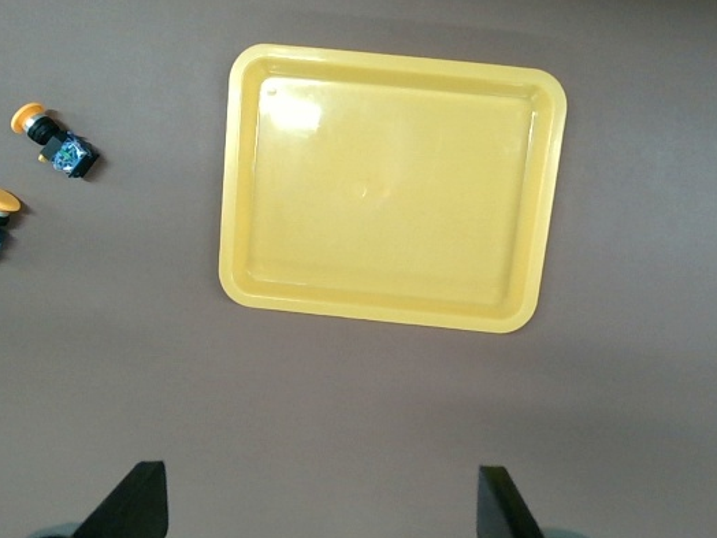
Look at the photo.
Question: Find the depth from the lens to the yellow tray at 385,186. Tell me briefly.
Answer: Maybe 56 centimeters.

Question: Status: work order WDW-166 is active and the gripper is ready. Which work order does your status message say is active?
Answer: WDW-166

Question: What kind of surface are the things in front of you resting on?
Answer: They are resting on a plain grey surface.

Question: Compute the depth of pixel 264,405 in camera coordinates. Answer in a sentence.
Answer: Pixel 264,405 sits about 60 centimeters away.

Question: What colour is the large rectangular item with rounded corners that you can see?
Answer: Pale yellow

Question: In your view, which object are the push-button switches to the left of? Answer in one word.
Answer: Tray

